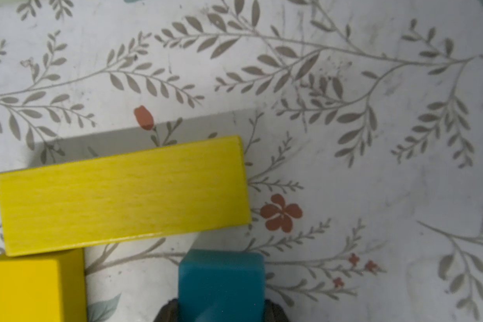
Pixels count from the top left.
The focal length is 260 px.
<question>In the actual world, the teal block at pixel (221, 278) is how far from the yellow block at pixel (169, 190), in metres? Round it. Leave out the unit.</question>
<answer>0.03</answer>
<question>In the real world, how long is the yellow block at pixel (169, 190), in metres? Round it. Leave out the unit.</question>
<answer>0.09</answer>
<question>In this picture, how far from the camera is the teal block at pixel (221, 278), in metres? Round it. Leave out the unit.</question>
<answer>0.08</answer>
